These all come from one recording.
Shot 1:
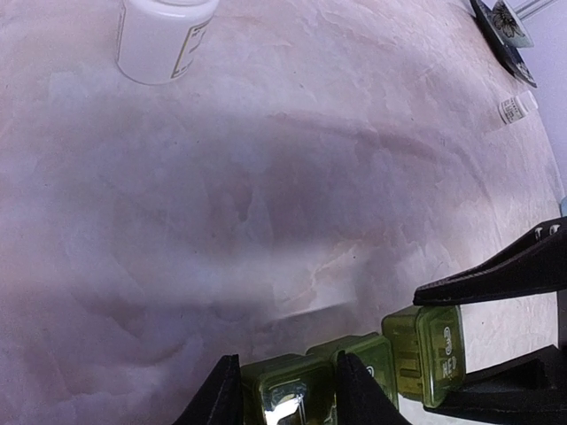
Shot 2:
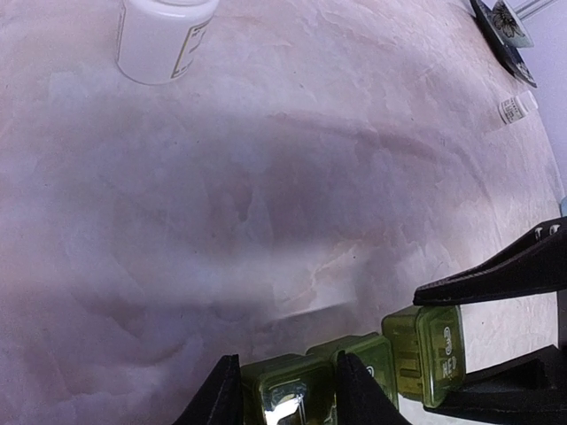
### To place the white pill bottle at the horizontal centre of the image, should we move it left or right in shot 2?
right

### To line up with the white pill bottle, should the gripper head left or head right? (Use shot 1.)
left

